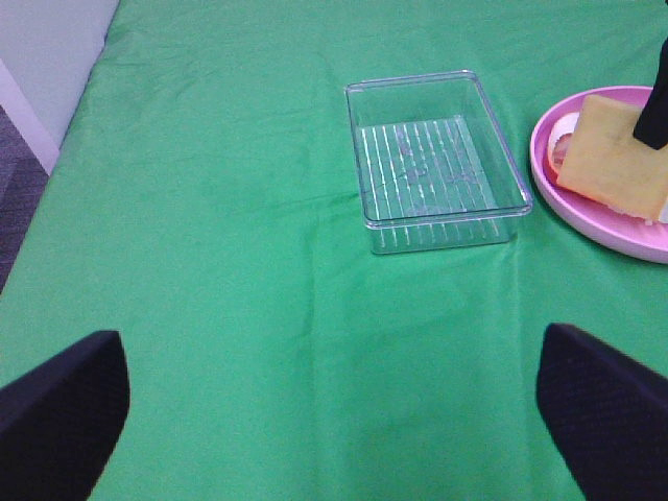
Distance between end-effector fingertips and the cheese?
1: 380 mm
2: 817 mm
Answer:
1
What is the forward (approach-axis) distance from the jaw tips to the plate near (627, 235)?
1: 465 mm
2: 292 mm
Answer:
2
